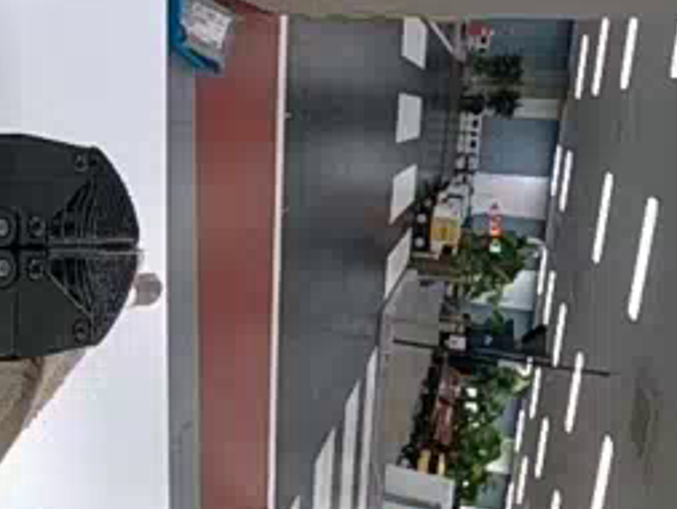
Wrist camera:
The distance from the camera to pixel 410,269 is 8790 millimeters.
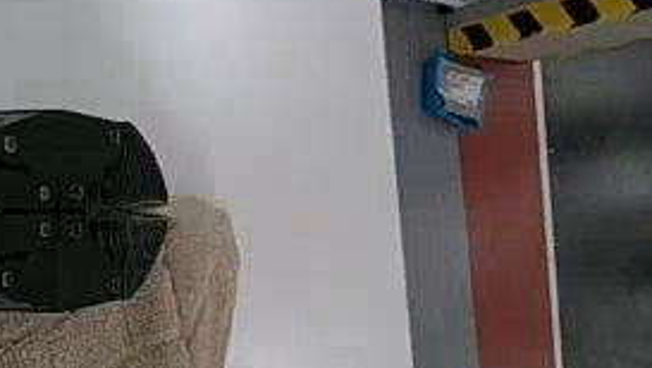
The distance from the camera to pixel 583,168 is 3265 millimeters.
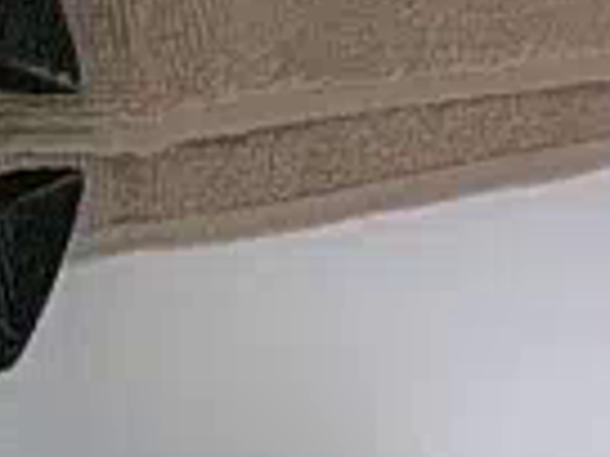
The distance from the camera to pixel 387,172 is 266 millimeters.
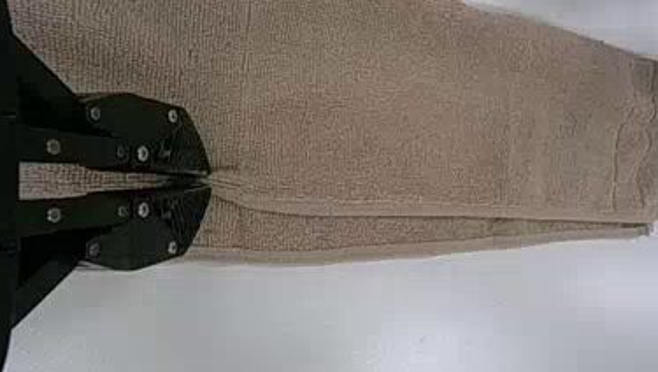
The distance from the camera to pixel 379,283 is 268 millimeters.
